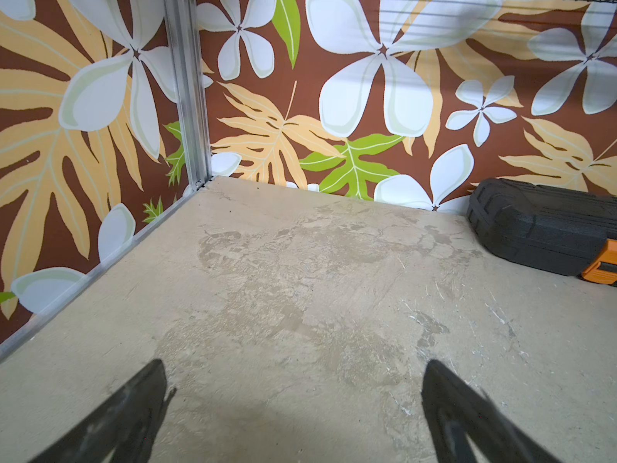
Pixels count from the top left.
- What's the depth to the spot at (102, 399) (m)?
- The spot at (102, 399) has a depth from the camera of 0.181 metres.
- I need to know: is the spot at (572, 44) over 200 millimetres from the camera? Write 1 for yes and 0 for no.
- 1
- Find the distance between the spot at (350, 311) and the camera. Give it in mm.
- From where the picture was taken, the spot at (350, 311) is about 272 millimetres away.
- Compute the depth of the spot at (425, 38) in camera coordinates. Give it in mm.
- The spot at (425, 38) is at a depth of 384 millimetres.
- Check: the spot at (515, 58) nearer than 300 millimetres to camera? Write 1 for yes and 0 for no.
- 0
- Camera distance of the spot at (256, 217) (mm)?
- The estimated depth of the spot at (256, 217) from the camera is 394 millimetres.
